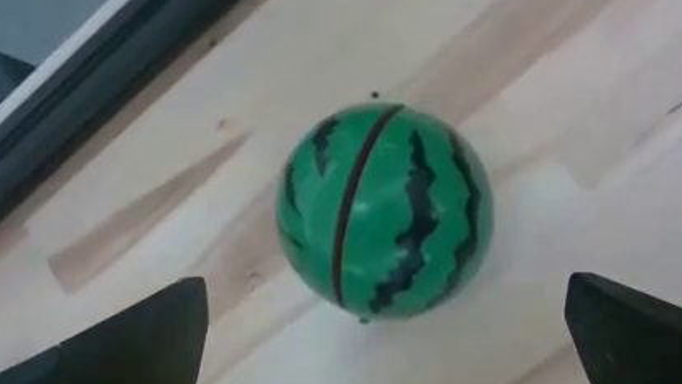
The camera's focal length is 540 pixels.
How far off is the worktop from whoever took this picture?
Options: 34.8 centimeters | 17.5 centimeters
17.5 centimeters

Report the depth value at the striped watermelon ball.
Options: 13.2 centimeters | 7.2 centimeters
13.2 centimeters

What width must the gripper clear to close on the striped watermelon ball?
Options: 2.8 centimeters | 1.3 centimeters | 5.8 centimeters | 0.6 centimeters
5.8 centimeters

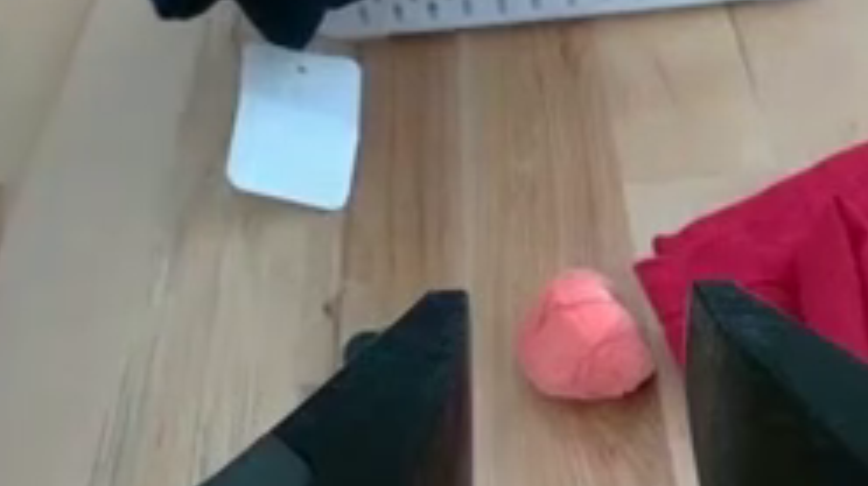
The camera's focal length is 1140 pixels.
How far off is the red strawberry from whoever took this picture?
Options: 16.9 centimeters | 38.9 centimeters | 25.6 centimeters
25.6 centimeters

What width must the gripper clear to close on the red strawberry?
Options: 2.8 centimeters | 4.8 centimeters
2.8 centimeters

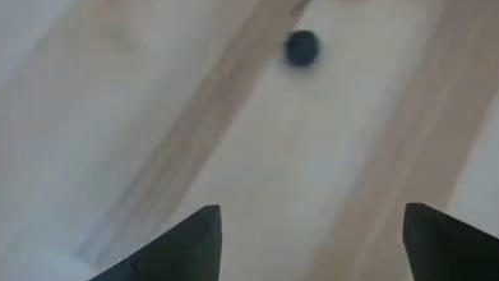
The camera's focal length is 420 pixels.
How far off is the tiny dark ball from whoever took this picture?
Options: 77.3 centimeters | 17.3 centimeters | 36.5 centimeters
17.3 centimeters

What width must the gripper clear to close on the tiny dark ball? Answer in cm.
1.5 centimeters

